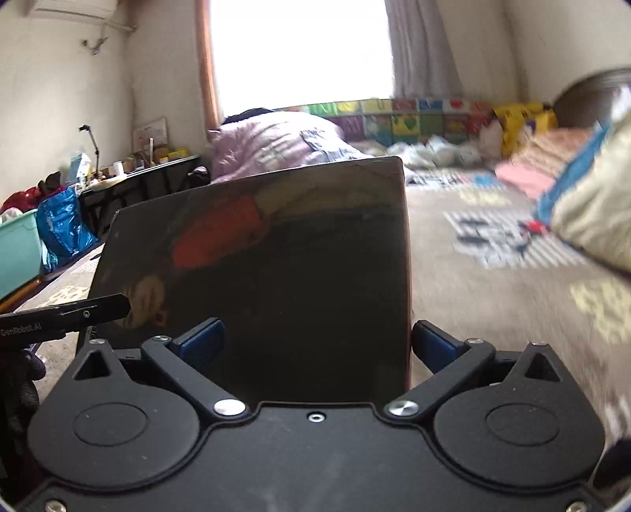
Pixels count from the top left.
Operator: Which of these two is further from the camera: the board at 300,276, the spot at 133,155? Tell me briefly.
Robot: The spot at 133,155 is farther.
Operator: Between the spot at 311,284 and the spot at 96,110, how much farther out is the latter (cm)? Tell me briefly.
Robot: Depth difference is 136.4 centimetres.
Operator: From the board at 300,276, how far is the spot at 311,284 (cm)? Tell me briefly.
Robot: Best guess: 0.8 centimetres.
Operator: From where this photo was taken, how far away is the spot at 489,248 (cm)? Tell me briefly.
Robot: Roughly 47.3 centimetres from the viewpoint.
Operator: Compare the depth of the spot at 113,200 and the spot at 345,301; which is closer to the camera? Tell me briefly.
Robot: The nearer one is the spot at 345,301.
Operator: What depth would a depth sensor at the camera report for the spot at 347,440 (cm)? Tell me briefly.
Robot: It's about 4.8 centimetres away.
